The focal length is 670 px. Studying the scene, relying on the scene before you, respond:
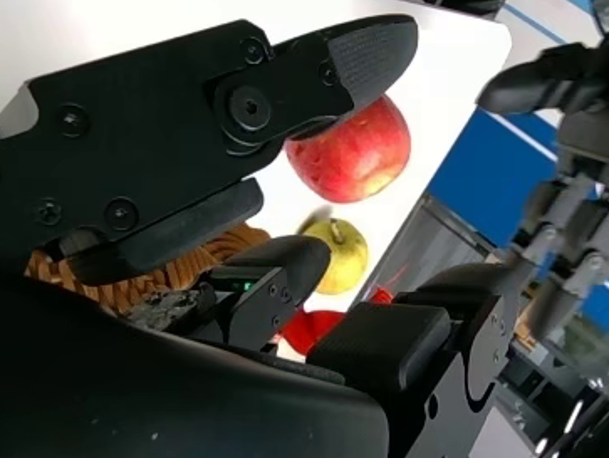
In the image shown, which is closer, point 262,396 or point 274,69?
point 262,396

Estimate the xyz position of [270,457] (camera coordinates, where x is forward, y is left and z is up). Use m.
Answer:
(0.076, 0.004, -0.025)

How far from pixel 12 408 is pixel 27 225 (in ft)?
0.08

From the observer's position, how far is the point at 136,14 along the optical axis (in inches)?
10.06

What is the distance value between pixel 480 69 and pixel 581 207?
31.6cm

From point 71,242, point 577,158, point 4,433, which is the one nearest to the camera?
point 4,433

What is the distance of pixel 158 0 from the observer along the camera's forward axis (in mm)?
257

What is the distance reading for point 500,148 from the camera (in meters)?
1.25

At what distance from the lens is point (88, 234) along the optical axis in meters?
0.09

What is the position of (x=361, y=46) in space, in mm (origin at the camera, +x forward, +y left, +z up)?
(109, -10, 30)

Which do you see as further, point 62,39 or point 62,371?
point 62,39

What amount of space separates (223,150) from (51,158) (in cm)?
2.3

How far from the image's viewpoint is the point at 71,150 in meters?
0.08

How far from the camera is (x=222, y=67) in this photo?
3.68 inches

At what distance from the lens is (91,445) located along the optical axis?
64 millimetres

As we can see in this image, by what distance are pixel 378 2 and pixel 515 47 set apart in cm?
93.5

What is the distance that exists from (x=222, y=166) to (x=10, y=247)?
0.03 meters

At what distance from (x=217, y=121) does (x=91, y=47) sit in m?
0.18

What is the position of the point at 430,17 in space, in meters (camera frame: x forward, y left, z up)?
(0.447, -0.087, 0.146)

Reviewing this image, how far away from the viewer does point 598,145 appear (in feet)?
1.11

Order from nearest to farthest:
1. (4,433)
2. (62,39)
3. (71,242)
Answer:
1. (4,433)
2. (71,242)
3. (62,39)

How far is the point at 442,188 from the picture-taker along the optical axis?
52.47 inches

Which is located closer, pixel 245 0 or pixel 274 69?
pixel 274 69
